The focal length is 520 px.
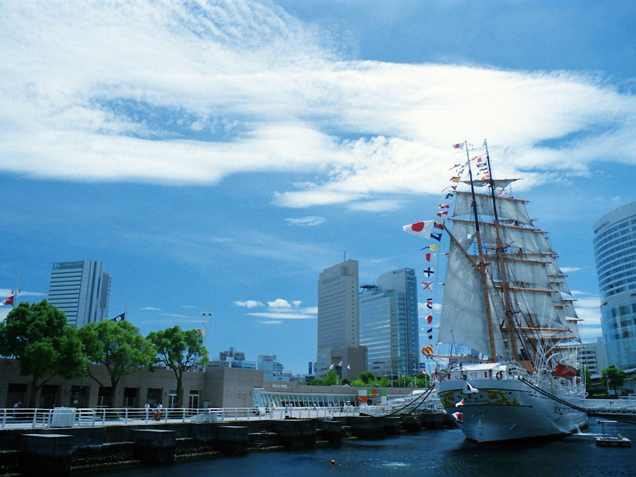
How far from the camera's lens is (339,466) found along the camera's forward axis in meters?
35.9

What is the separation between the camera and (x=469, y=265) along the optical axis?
66159mm

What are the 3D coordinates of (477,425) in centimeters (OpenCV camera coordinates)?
(1482, 1738, 4837)

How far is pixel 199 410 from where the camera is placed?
48318mm

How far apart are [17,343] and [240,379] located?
99.0 feet

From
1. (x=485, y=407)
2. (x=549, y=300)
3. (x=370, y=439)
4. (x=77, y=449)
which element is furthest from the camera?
(x=549, y=300)

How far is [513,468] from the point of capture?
35.1 metres

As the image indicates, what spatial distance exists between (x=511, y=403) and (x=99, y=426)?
116 feet

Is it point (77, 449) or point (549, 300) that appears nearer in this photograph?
point (77, 449)

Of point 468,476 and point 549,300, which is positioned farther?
point 549,300

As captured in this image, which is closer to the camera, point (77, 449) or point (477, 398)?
point (77, 449)

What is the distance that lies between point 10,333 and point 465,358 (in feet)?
165

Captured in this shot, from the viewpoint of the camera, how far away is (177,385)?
220ft

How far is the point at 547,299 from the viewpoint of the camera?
75521mm

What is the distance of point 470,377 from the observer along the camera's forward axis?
50.7m

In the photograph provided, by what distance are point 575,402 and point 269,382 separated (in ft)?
139

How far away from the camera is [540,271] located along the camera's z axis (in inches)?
3047

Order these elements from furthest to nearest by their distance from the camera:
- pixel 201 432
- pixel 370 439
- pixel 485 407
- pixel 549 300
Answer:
pixel 549 300, pixel 370 439, pixel 485 407, pixel 201 432

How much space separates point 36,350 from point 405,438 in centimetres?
4057

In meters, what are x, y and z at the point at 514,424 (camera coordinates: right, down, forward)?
(18.52, 17.52, 48.99)

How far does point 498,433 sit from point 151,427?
31.1m

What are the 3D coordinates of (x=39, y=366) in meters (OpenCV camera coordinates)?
(-25.60, 11.76, 47.54)

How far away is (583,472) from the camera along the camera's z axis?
34.0m
